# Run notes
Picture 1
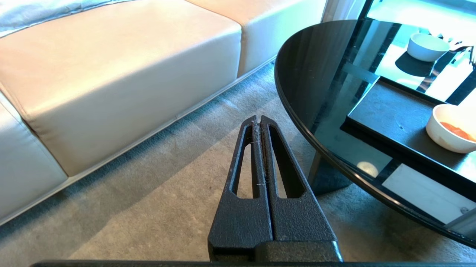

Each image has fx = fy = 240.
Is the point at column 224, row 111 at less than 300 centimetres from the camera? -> yes
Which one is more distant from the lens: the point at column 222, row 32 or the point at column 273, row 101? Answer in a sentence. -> Ranking the point at column 222, row 32 and the point at column 273, row 101 by depth, the farther comes out as the point at column 273, row 101.
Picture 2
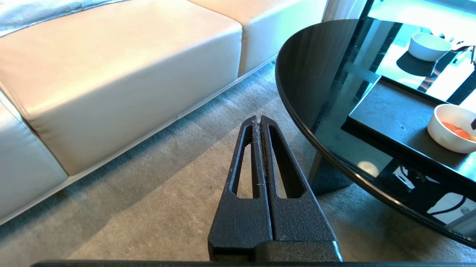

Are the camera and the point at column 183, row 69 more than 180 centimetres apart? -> no
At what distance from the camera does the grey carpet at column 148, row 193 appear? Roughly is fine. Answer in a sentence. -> The range from the camera to the grey carpet at column 148, row 193 is 88 centimetres.
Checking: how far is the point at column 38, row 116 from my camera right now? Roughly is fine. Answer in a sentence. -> The point at column 38, row 116 lies at roughly 56 centimetres from the camera.
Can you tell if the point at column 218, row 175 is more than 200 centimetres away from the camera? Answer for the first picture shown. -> no
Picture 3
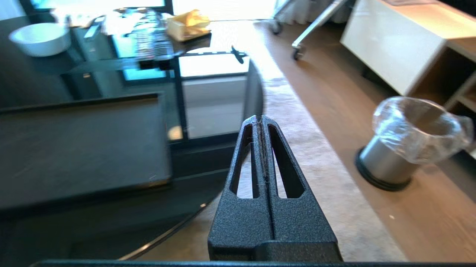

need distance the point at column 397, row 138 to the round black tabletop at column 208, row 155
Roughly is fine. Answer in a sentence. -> The estimated distance from the round black tabletop at column 208, row 155 to the point at column 397, row 138 is 64 centimetres.
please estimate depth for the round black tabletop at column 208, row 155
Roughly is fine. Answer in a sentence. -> Looking through the camera, the round black tabletop at column 208, row 155 is about 46 centimetres away.
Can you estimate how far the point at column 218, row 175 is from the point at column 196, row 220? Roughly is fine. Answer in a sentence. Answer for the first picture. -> The straight-line distance between the point at column 196, row 220 and the point at column 218, row 175 is 20 centimetres.
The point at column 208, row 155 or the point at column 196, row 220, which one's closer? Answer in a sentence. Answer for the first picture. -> Comparing the point at column 196, row 220 with the point at column 208, row 155, the nearer to the camera is the point at column 196, row 220.
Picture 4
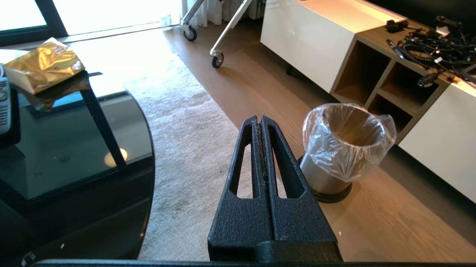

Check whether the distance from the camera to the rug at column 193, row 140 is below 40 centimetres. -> no
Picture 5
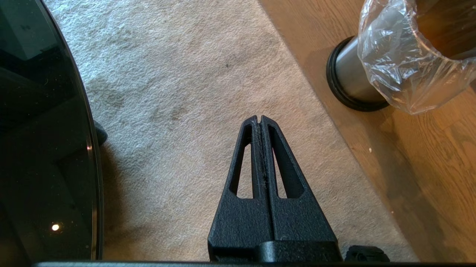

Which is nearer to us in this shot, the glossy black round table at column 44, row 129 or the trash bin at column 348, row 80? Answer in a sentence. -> Of the glossy black round table at column 44, row 129 and the trash bin at column 348, row 80, the lower depth value goes to the glossy black round table.
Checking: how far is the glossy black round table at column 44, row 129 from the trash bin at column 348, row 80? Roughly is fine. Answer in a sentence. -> The Euclidean distance from the glossy black round table at column 44, row 129 to the trash bin at column 348, row 80 measures 66 centimetres.
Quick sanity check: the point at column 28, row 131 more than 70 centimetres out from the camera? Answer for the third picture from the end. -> no
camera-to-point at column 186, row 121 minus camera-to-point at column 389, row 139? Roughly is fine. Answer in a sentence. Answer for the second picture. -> The extra depth of the point at column 186, row 121 over the point at column 389, row 139 is 63 centimetres.
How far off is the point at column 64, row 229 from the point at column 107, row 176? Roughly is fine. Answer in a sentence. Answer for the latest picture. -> Measured in 3D, the distance from the point at column 107, row 176 to the point at column 64, row 229 is 47 centimetres.
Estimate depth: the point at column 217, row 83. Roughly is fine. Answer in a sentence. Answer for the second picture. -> From where the picture was taken, the point at column 217, row 83 is about 106 centimetres away.
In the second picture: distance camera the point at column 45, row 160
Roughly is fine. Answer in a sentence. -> The depth of the point at column 45, row 160 is 63 centimetres.
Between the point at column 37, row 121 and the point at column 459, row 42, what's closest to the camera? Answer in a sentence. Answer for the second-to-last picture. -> Of the point at column 37, row 121 and the point at column 459, row 42, nearest the camera position is the point at column 37, row 121.
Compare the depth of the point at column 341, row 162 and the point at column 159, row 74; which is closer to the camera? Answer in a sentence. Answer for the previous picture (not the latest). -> Comparing the point at column 341, row 162 and the point at column 159, row 74, the smaller distance from the camera belongs to the point at column 341, row 162.
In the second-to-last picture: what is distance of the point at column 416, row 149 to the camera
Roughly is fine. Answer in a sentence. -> The range from the camera to the point at column 416, row 149 is 91 centimetres.
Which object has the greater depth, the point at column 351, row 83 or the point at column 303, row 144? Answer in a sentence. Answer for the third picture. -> Between the point at column 351, row 83 and the point at column 303, row 144, the more distant from the lens is the point at column 351, row 83.
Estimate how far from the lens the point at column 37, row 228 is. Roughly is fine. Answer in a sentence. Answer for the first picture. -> The distance between the lens and the point at column 37, row 228 is 78 centimetres.
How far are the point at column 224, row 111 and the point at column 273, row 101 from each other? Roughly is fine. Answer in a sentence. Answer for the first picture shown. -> The point at column 224, row 111 and the point at column 273, row 101 are 28 centimetres apart.
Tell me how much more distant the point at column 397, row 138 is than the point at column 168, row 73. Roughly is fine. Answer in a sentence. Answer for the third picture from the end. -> Measured from the camera, the point at column 397, row 138 sits behind the point at column 168, row 73 by 14 centimetres.
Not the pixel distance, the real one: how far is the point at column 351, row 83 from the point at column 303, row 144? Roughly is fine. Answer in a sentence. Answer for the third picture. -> The distance from the point at column 351, row 83 to the point at column 303, row 144 is 66 centimetres.
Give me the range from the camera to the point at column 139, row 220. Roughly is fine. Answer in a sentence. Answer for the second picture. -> The point at column 139, row 220 appears at a camera distance of 81 centimetres.
